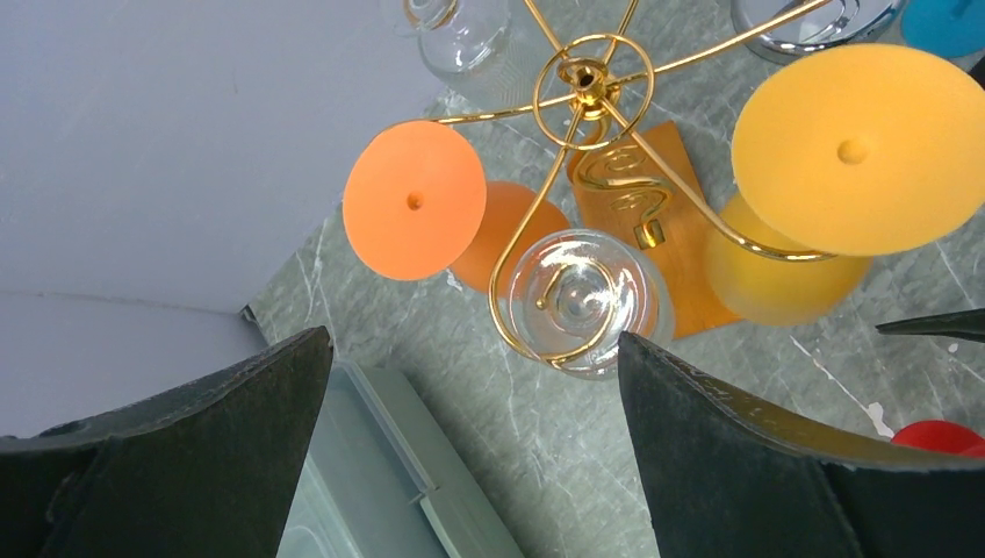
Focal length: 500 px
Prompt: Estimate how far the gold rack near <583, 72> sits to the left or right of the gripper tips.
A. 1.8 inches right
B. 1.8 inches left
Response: A

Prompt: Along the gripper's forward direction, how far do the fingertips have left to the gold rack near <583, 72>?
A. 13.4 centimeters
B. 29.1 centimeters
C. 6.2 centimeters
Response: A

